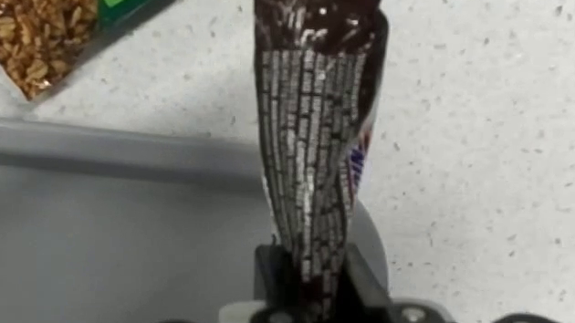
How far is the brown-wrapped bar at (316, 107) from me, looking through this camera, in inches? Leave out the unit.
5.5

Which sits further from the lens, the spot at (313, 265) or the spot at (436, 98)?
spot at (436, 98)

What's the depth to the spot at (479, 104), in inches? Leave out the unit.
10.1

How far away from the viewer does the spot at (223, 111) sit, in inches? Leave out the unit.
9.6

What's the camera depth reading for the spot at (218, 298), in inches? Leave out the unit.
10.2

For the log: distance between the brown-wrapped bar at (316, 107) and the spot at (72, 297), in inches? Leave out the unit.
6.2

What's the camera depth reading for the spot at (38, 43), in inches? Leave out the unit.
8.4

